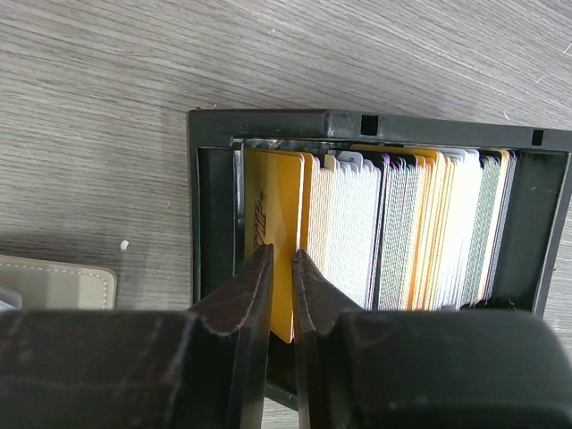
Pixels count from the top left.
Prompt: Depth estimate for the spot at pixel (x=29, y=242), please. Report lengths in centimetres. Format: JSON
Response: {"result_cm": 15.9}

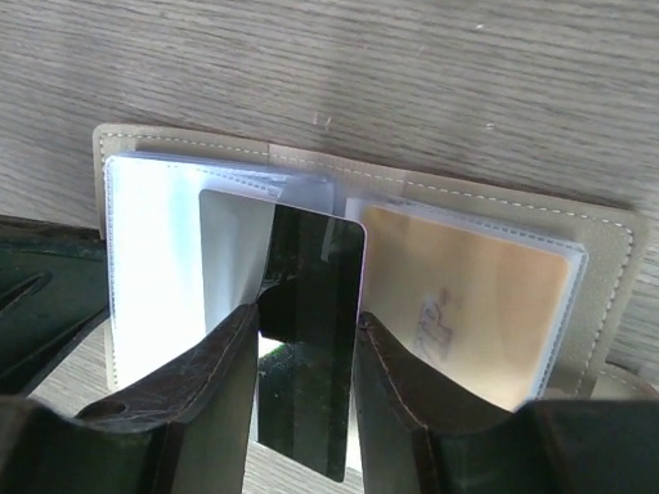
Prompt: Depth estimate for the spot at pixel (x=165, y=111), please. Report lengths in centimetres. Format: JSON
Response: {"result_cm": 15.9}

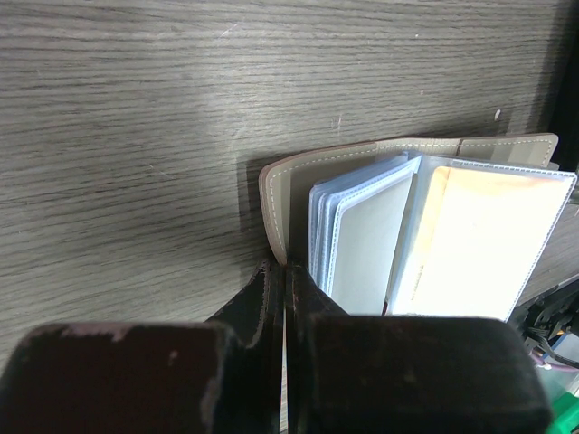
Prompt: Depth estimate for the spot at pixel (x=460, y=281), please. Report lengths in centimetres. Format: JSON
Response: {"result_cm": 17.6}

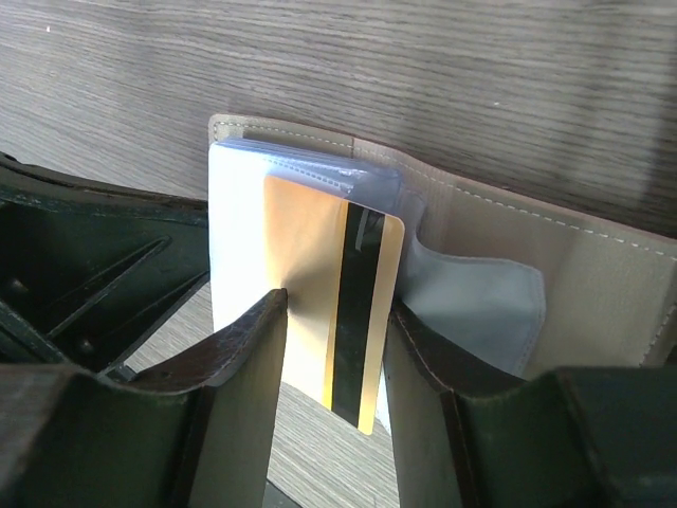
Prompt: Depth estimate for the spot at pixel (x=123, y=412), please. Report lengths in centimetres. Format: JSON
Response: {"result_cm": 4.5}

